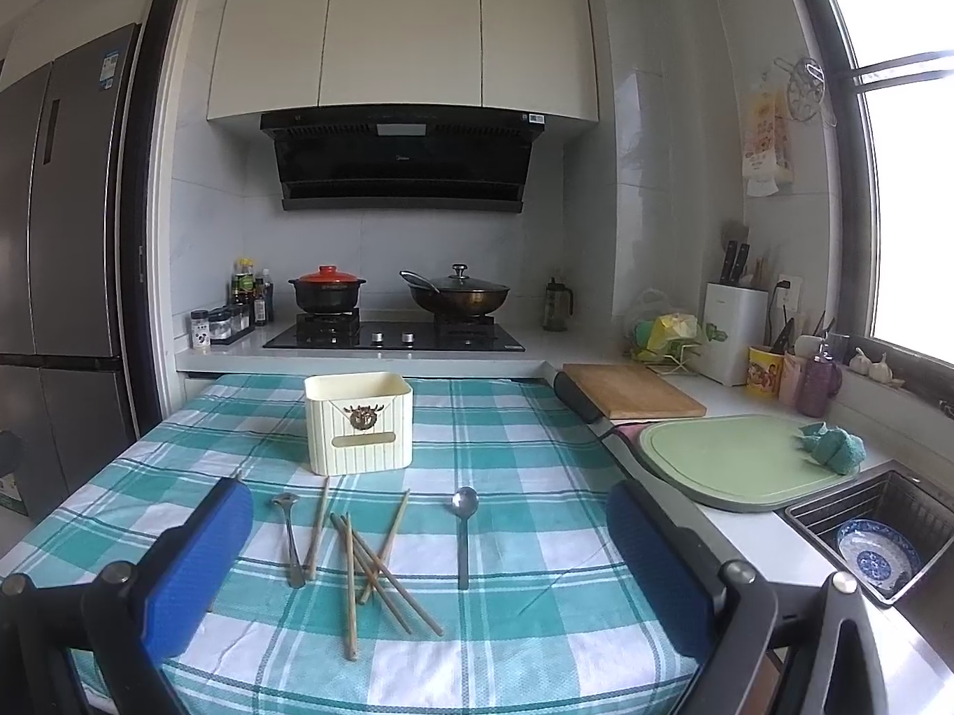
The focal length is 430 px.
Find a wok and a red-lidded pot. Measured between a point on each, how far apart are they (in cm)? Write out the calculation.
Wok: pixel (456, 293), depth: about 125.1 cm
Red-lidded pot: pixel (327, 289), depth: about 130.1 cm
Difference in the image plane: about 39.4 cm
Depth difference = 130.1 - 125.1 = 5.0 cm
Distance = sqrt(difference in the image plane^2 + depth difference^2) = sqrt(39.4^2 + 5.0^2) = 39.7 cm
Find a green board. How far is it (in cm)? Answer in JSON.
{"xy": [736, 461], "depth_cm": 49.5}
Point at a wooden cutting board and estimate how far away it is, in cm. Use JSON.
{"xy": [632, 400], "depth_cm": 74.5}
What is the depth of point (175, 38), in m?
0.801
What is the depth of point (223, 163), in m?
1.302
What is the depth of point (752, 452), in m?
0.512
